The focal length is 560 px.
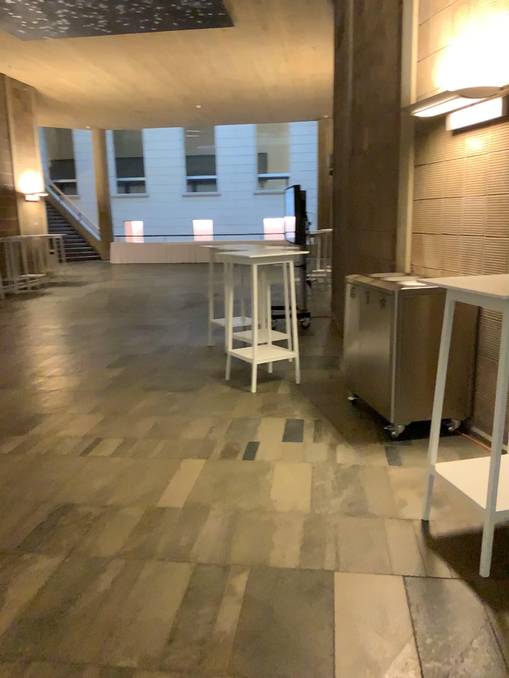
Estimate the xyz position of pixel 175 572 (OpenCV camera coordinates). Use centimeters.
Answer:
(-33, 101, 238)

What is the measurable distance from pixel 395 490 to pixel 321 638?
3.90ft

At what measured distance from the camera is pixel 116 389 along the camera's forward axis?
16.1 ft

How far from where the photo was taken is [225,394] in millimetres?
4770

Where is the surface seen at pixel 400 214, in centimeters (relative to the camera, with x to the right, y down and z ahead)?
(120, -96, 461)

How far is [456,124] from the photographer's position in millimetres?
3709

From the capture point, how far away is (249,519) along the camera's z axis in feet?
9.14

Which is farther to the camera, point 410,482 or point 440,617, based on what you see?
point 410,482

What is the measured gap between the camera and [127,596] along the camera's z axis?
2.23 metres

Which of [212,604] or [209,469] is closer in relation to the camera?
[212,604]

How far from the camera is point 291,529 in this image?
2688 millimetres

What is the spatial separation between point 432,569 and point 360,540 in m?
0.34

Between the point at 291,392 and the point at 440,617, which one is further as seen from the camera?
the point at 291,392

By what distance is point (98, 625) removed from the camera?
2074 millimetres

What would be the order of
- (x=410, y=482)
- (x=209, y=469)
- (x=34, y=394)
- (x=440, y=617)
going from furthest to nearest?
(x=34, y=394), (x=209, y=469), (x=410, y=482), (x=440, y=617)

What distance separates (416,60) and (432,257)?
1.46m

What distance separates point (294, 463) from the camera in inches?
134

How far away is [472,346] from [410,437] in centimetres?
72

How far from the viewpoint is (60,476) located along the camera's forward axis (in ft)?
10.7

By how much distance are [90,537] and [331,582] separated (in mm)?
1139

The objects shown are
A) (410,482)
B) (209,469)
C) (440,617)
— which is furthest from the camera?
(209,469)

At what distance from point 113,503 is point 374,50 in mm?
4250

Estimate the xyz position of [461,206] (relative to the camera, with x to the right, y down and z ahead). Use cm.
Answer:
(138, -83, 374)
